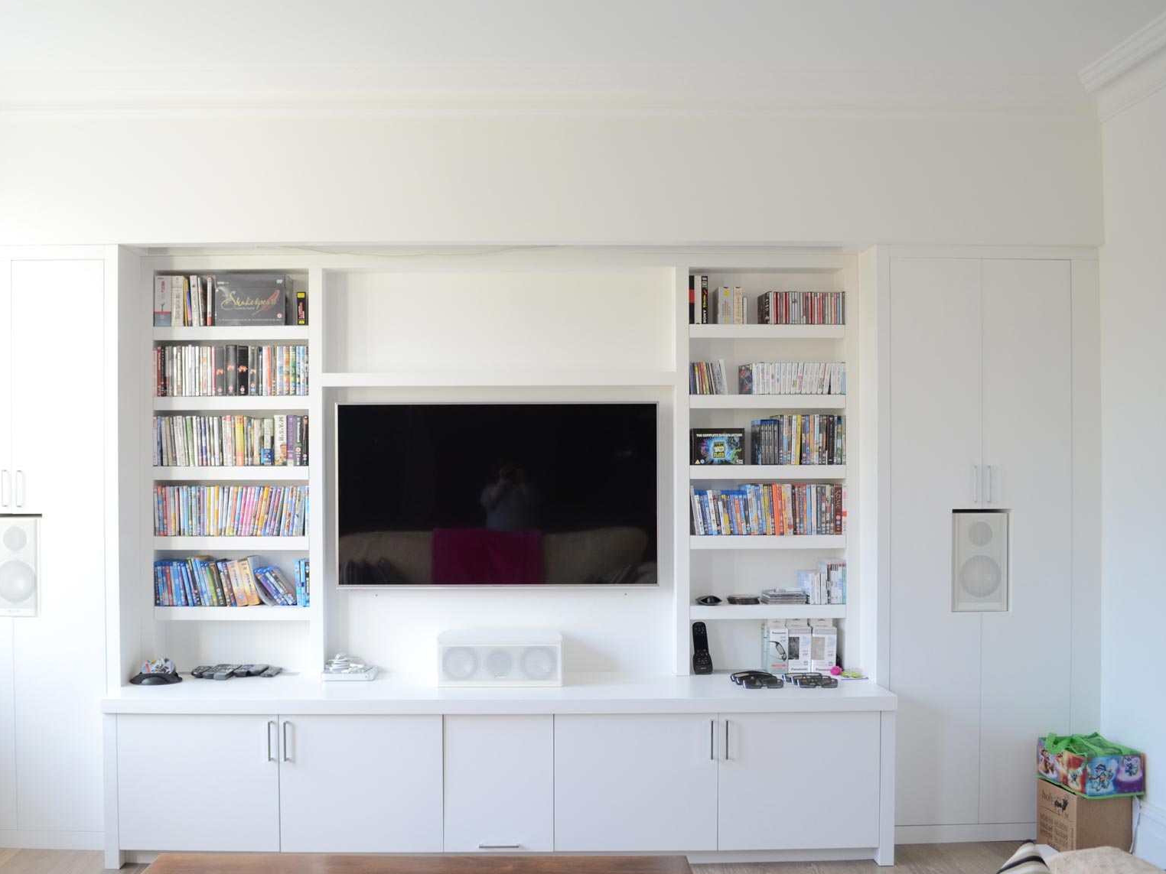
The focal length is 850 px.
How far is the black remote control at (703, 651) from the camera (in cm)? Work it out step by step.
Opposite edges: (702, 621), (702, 674)
Physical span across the view ≈ 22.1 cm
Span in the image = 674 - 621 = 53 px
Distance = focal length · physical span / span in the image = 850 · 22.1 / 53 = 354.4 cm
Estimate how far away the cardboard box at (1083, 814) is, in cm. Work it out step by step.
Opposite edges: (1036, 814), (1133, 814)
Physical span across the view ≈ 36.1 cm
Span in the image = 1133 - 1036 = 97 px
Distance = focal length · physical span / span in the image = 850 · 36.1 / 97 = 316.3 cm
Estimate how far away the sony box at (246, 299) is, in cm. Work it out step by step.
Opposite edges: (214, 299), (286, 299)
Physical span across the view ≈ 30.0 cm
Span in the image = 286 - 214 = 72 px
Distance = focal length · physical span / span in the image = 850 · 30.0 / 72 = 354.2 cm
